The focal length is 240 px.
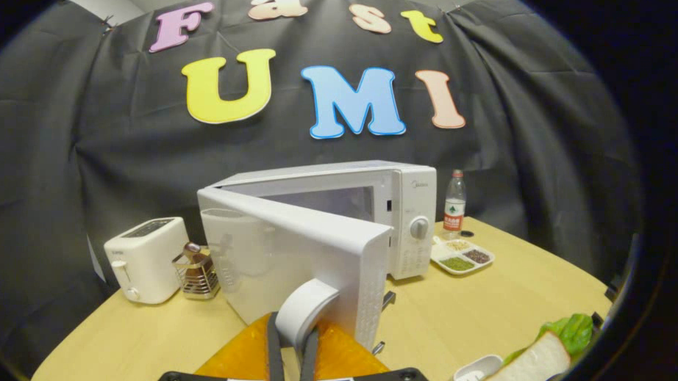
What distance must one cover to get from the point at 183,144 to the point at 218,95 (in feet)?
0.74

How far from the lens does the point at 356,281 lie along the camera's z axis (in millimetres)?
114

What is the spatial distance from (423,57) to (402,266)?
0.98m

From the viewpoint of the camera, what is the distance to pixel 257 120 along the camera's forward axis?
70.9cm

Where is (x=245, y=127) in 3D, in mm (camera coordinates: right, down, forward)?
(-295, -241, 698)

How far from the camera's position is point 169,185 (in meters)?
0.63

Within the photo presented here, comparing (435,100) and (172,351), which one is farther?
(435,100)

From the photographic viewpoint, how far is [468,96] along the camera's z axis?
921 millimetres

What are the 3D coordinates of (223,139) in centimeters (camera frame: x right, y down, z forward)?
(-36.6, -19.5, 67.9)

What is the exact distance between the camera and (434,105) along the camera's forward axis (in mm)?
876

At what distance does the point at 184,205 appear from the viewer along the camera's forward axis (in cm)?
65.6

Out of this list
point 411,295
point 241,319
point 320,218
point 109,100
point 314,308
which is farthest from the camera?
point 109,100

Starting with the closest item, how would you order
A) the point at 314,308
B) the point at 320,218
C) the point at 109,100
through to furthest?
the point at 314,308 < the point at 320,218 < the point at 109,100

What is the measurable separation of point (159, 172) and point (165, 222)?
9.88 inches

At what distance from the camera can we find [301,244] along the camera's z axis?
0.460ft

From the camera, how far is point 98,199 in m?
0.53

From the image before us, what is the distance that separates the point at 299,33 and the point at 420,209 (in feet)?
2.80

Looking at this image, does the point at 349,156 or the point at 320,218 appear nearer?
the point at 320,218

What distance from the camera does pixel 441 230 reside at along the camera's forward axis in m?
0.73

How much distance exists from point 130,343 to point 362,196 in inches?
22.55

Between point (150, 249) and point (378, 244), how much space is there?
0.48 m

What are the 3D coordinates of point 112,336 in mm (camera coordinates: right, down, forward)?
(-416, 322, 196)
